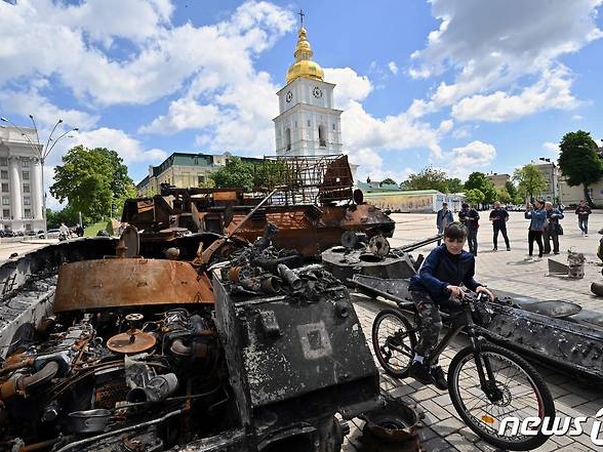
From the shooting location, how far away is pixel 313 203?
1138cm

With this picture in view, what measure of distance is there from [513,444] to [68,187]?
113 feet

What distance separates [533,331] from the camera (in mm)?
3564

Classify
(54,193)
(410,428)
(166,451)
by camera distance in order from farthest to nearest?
1. (54,193)
2. (410,428)
3. (166,451)

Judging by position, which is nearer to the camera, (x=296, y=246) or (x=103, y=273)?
(x=103, y=273)

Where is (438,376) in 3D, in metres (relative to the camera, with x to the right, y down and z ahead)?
(1.12, 1.24, 3.18)

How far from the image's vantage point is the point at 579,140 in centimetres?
4956

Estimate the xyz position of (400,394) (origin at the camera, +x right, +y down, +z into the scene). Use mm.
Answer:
(906, 1539, 3547)

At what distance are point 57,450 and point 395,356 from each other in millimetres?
3026

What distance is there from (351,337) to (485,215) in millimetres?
44065

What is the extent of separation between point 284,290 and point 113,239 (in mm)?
3744

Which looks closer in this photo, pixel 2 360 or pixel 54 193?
pixel 2 360

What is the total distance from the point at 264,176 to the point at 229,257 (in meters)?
10.6

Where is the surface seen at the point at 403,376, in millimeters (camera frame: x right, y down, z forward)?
(980, 1448, 3723)

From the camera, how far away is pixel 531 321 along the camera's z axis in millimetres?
3611

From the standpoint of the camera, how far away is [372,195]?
50780mm

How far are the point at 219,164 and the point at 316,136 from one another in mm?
21826

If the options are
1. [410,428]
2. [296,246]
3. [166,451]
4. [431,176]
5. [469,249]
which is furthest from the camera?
[431,176]

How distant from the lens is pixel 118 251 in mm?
4246

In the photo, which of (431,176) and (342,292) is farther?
(431,176)

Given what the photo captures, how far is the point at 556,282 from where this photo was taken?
7.86 meters

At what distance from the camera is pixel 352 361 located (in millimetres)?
2424

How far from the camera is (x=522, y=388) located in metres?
2.65
